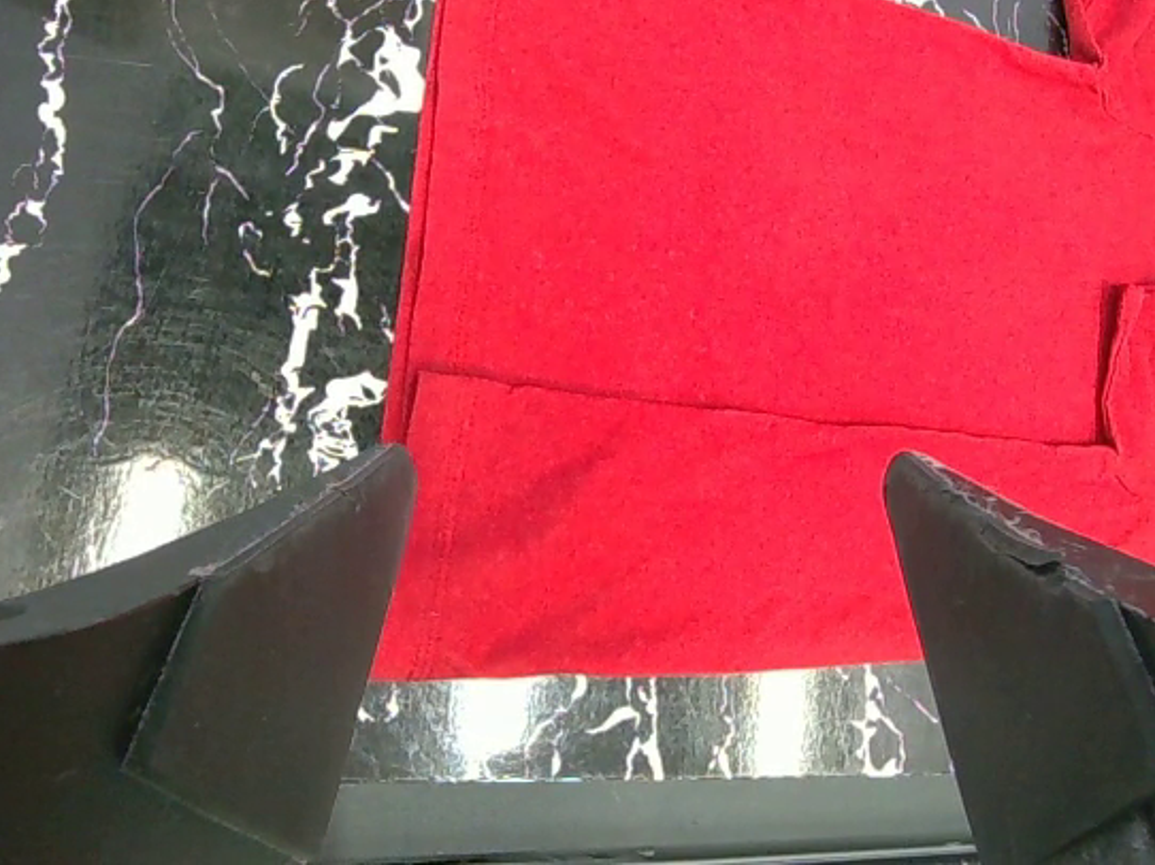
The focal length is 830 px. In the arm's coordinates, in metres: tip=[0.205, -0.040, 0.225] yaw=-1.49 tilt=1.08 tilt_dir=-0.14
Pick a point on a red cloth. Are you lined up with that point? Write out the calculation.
Red cloth: at (763, 226)
Spot straight below the gripper: (458, 486)
Error right in the picture ≈ 0.145 m
Error up in the picture ≈ 0.133 m
Picture right, in the arm's axes = (cos(yaw), sin(yaw)) = (cos(-1.49), sin(-1.49)) = (0.081, -0.997)
Picture up, in the arm's axes = (-sin(yaw), cos(yaw)) = (0.997, 0.081)
Move = error right × picture right + error up × picture up = 0.145 × (0.081, -0.997) + 0.133 × (0.997, 0.081) = (0.144, -0.134) m
Goal = tip + move = (0.205, -0.040) + (0.144, -0.134) = (0.349, -0.174) m
Length of the move = √(0.144² + (-0.134)²) = 0.197 m
Lined up (within 0.02 m)? 0.197 ≥ 0.02, so no
